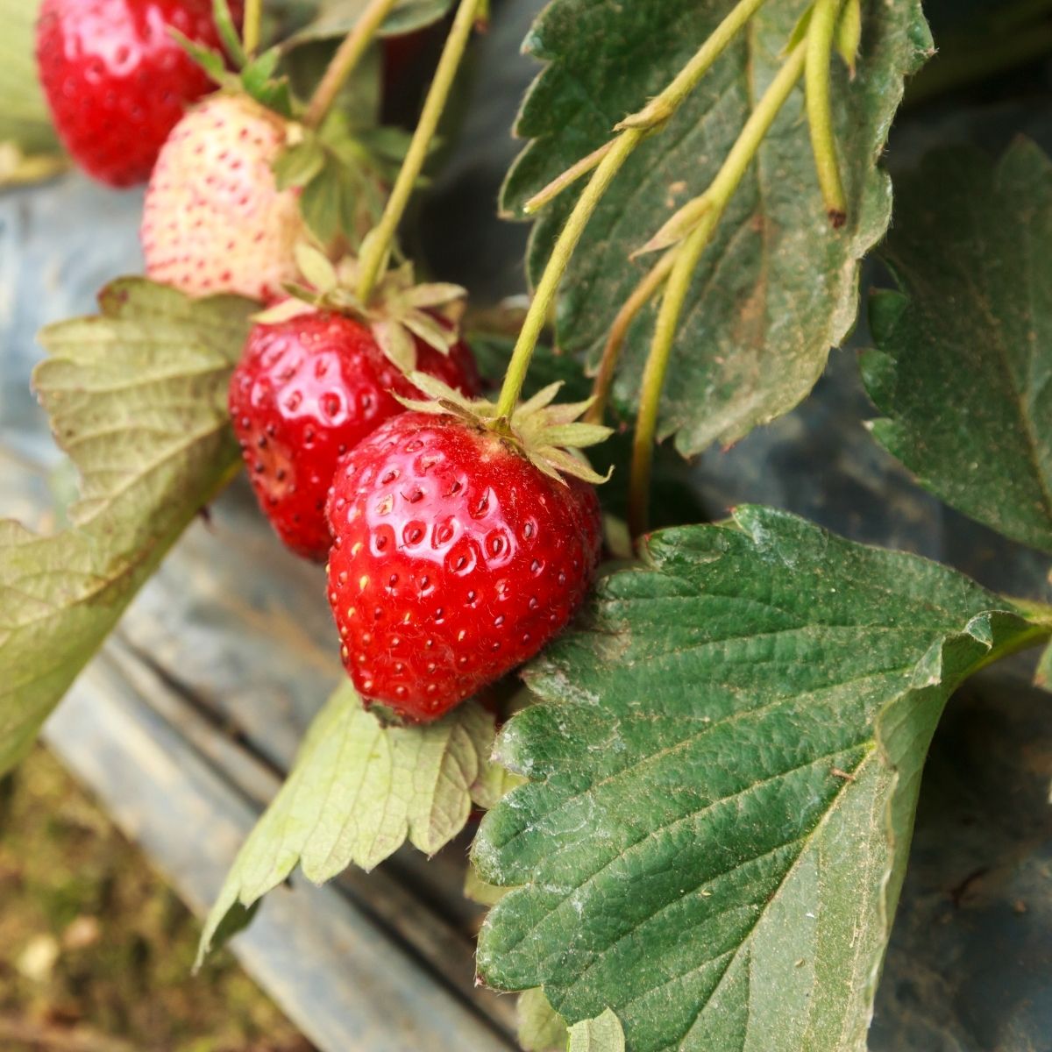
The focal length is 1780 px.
Along the camera's viewing axis, the unripe white strawberry at (222, 204) is 9.8 inches out.
The nearer to the camera, of the spot at (1034, 52) and the glossy red strawberry at (451, 559), is the glossy red strawberry at (451, 559).
The distance from the camera to the green leaf at (359, 799) is 8.7 inches.
